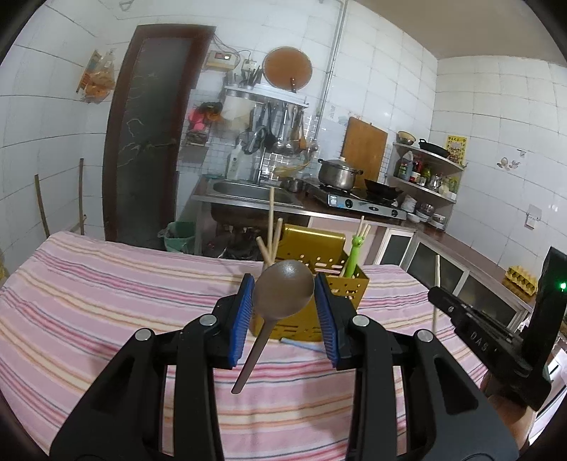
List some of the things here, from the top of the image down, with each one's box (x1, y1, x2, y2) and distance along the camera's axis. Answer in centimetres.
- round brown lid: [263, 47, 313, 90]; 126.9 cm
- wooden cutting board: [341, 117, 388, 189]; 168.0 cm
- black frying pan: [419, 139, 450, 158]; 150.1 cm
- silver cooking pot: [318, 157, 364, 191]; 130.4 cm
- black frying pan: [364, 178, 403, 201]; 144.9 cm
- metal sink: [207, 180, 303, 207]; 122.2 cm
- gas stove: [307, 184, 407, 220]; 130.8 cm
- green trash bin: [162, 221, 195, 254]; 139.4 cm
- yellow metal basket: [251, 224, 369, 341]; 35.5 cm
- green utensil: [344, 235, 364, 278]; 33.5 cm
- wooden chopstick: [256, 236, 273, 267]; 26.0 cm

